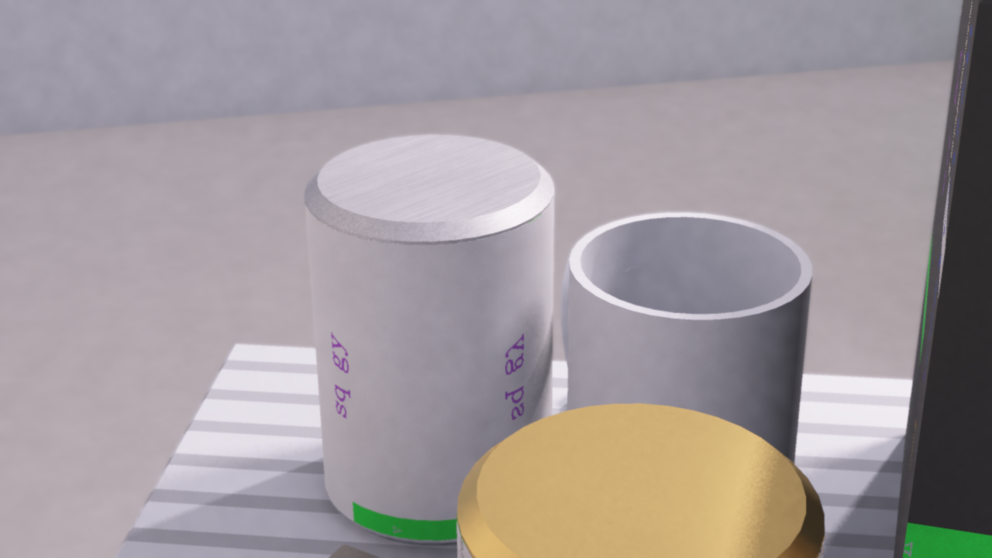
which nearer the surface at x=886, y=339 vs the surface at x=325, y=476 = the surface at x=325, y=476
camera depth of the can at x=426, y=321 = 434 millimeters
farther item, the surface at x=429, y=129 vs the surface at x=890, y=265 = the surface at x=429, y=129
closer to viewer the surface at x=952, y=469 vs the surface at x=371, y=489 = the surface at x=952, y=469
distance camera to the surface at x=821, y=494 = 497 millimeters
